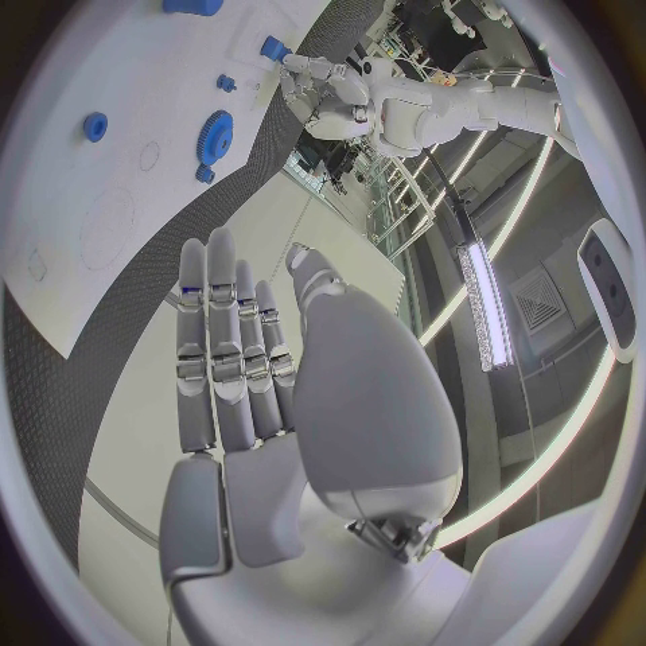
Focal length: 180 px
Operator: Give me the depth of pixel 306,226. Report lengths in mm. Leave out the unit.
Robot: 1105
Operator: Distance from camera to pixel 440,245: does it exceed 3100 mm? Reply YES or NO.
Robot: NO
Operator: What depth would a depth sensor at the camera report for pixel 455,203 in mm? Leave out the unit.
Robot: 535
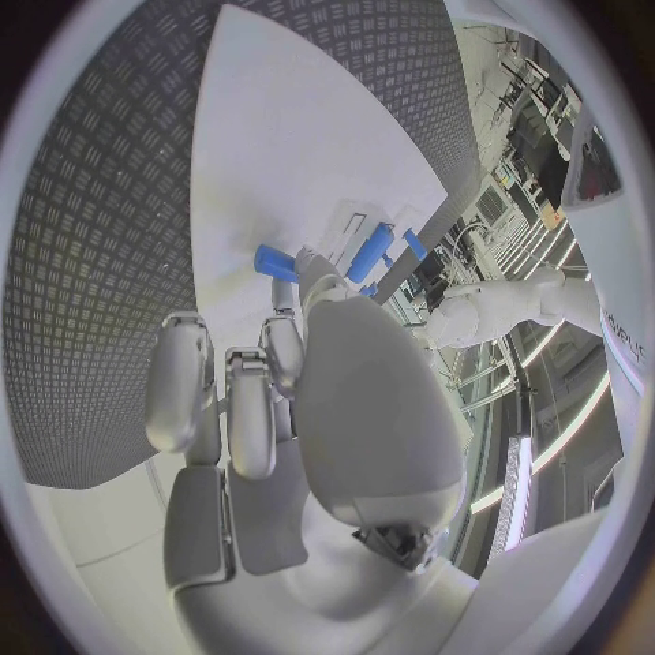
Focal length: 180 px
Operator: Give me the depth of pixel 360,214. Report lengths in mm. Leave out the unit.
Robot: 150
Operator: Distance from camera to pixel 370,261: does it exceed 400 mm? Reply YES or NO.
Robot: NO
Operator: What depth would a depth sensor at the camera report for pixel 416,184 in mm? Leave out the unit.
Robot: 181
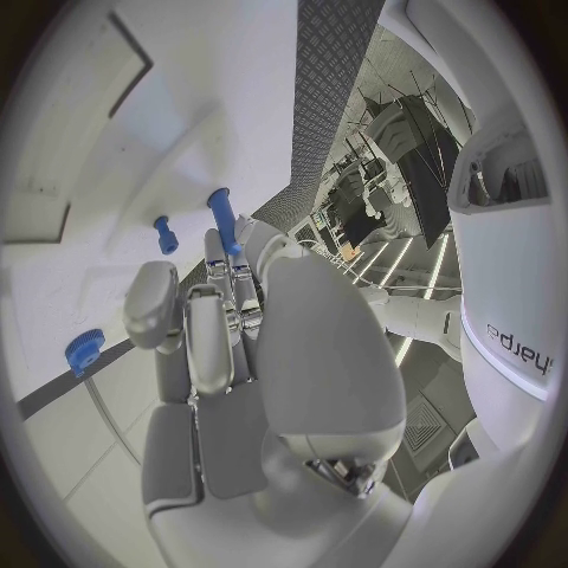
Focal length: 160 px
Operator: Give me the depth of pixel 292,182. Report lengths in mm. Leave out the unit.
Robot: 221
Operator: Distance from camera to pixel 251,161: does it exceed 200 mm? Reply YES or NO.
Robot: NO
Operator: What depth would a depth sensor at the camera report for pixel 217,167 in mm? Leave out the unit.
Robot: 94
